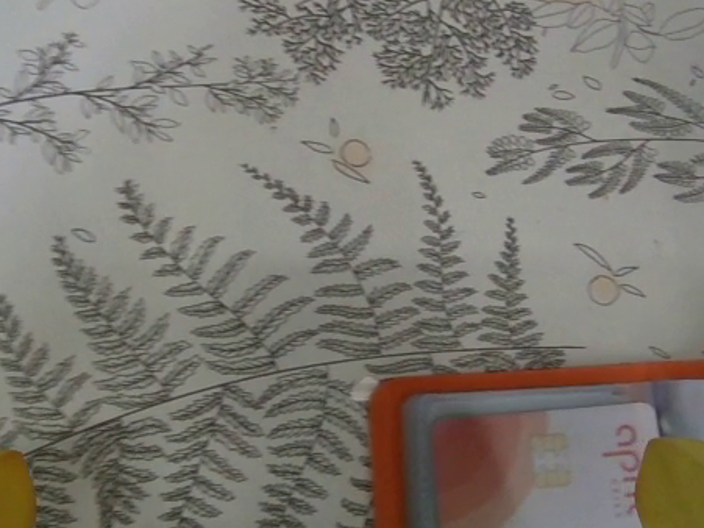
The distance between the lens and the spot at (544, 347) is 6.1 inches.
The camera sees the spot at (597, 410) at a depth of 5.7 inches.
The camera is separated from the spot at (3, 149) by 5.4 inches.
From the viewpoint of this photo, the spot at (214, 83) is 5.9 inches away.
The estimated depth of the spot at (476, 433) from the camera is 5.4 inches.
